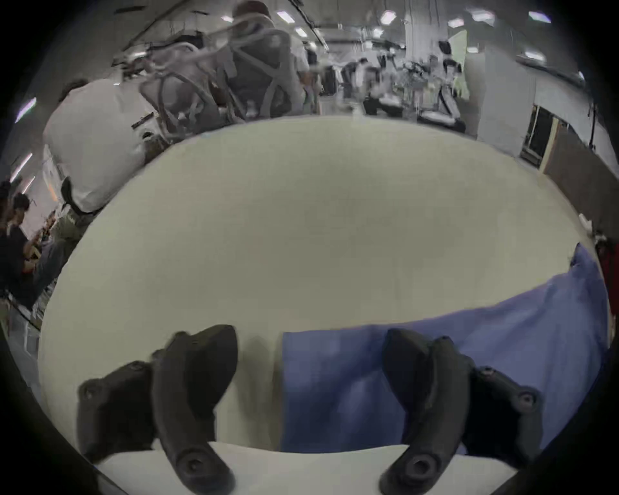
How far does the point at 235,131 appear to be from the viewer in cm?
50.7

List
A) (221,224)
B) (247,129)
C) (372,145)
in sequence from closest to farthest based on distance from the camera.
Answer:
(221,224) < (372,145) < (247,129)

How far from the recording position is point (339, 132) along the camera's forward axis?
1.193 feet

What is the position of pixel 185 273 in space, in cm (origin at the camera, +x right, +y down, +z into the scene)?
(-11.3, 2.3, 14.1)

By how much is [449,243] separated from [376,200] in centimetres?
8.6

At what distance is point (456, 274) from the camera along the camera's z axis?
0.377ft

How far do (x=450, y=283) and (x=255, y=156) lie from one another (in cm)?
33.9

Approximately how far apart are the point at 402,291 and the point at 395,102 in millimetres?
3610

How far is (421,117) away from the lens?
1796 mm

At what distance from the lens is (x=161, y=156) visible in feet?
1.763

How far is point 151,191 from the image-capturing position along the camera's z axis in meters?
0.295

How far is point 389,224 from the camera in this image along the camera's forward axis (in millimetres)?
157

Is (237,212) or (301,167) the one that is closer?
(237,212)

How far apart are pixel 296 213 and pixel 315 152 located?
0.166 meters

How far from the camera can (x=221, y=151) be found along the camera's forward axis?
1.194 feet

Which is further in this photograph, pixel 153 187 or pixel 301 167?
pixel 153 187

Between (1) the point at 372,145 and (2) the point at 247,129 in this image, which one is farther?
(2) the point at 247,129

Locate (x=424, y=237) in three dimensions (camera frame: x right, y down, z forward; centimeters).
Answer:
(10.1, -0.9, 14.3)

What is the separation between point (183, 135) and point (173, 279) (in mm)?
1339

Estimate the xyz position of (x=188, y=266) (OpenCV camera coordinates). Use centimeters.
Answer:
(-11.3, 1.7, 14.6)

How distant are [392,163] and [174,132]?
141.3cm

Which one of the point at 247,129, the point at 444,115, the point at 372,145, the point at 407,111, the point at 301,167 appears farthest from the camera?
the point at 407,111

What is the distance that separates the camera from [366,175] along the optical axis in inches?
8.57
